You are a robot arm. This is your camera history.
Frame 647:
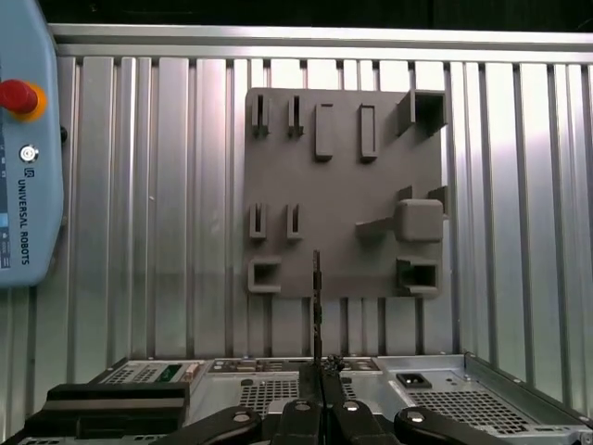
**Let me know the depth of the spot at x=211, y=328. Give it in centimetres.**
37.6 centimetres

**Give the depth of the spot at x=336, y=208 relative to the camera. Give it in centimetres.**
38.0 centimetres

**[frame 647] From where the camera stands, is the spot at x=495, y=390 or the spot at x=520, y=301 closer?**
the spot at x=495, y=390

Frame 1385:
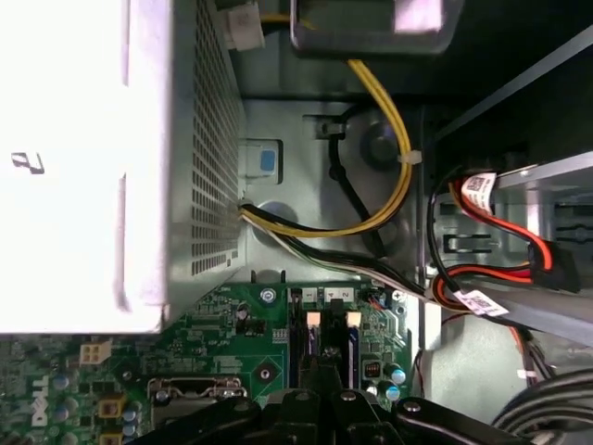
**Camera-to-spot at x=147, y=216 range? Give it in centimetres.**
6.3 centimetres

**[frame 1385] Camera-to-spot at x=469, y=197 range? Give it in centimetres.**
15.8 centimetres

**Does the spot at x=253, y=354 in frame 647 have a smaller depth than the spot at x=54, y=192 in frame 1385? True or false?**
false

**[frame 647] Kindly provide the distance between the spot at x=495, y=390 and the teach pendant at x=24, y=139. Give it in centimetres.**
48.3 centimetres

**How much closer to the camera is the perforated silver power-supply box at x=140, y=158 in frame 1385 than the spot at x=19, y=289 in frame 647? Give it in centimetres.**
30.6 centimetres

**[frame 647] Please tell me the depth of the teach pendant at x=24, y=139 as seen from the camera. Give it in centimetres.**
34.1 centimetres

